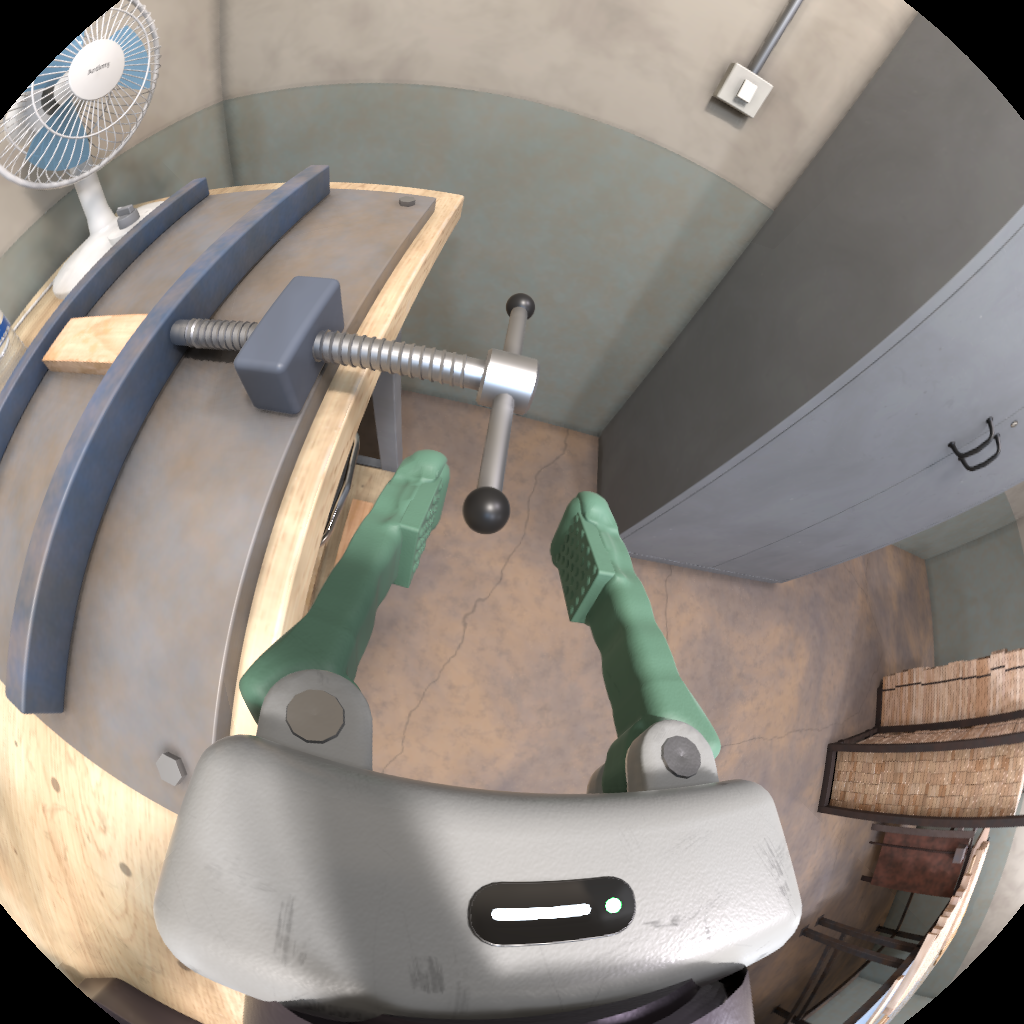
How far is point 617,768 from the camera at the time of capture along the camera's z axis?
0.063 meters

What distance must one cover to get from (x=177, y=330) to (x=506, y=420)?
231mm

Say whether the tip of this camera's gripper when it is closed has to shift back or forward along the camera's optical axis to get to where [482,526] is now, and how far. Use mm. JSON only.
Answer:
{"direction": "forward", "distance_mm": 29}

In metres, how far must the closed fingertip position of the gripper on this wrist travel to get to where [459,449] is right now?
1.156

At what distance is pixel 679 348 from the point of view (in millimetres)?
896

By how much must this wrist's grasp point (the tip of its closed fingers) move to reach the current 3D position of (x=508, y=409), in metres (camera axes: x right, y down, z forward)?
(0.001, -0.052, 0.061)

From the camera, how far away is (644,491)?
0.976m

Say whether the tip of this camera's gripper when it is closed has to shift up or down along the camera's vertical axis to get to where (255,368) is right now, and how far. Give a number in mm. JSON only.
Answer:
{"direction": "up", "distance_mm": 72}

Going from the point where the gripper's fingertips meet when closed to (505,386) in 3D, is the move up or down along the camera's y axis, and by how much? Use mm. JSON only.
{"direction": "up", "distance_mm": 66}

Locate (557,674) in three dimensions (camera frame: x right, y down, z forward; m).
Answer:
(0.134, 0.479, 1.073)

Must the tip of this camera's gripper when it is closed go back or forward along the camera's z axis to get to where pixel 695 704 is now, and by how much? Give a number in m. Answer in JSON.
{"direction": "back", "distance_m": 0.063}

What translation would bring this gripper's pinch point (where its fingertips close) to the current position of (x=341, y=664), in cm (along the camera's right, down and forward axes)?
(-2.7, 2.8, -7.5)

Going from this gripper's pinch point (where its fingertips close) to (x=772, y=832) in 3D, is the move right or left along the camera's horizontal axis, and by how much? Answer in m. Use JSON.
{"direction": "right", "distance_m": 0.043}

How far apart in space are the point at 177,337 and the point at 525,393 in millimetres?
236

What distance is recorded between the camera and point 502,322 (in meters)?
0.975

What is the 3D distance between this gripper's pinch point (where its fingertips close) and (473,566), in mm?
1017

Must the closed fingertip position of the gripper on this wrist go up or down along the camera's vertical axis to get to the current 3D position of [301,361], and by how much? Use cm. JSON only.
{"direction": "up", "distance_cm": 8.1}

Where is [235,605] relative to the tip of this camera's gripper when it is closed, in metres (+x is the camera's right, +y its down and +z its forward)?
(-0.136, 0.048, 0.021)

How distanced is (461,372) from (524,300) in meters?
0.092

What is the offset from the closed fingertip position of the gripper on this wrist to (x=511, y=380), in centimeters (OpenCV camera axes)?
(0.3, -6.9, 6.3)
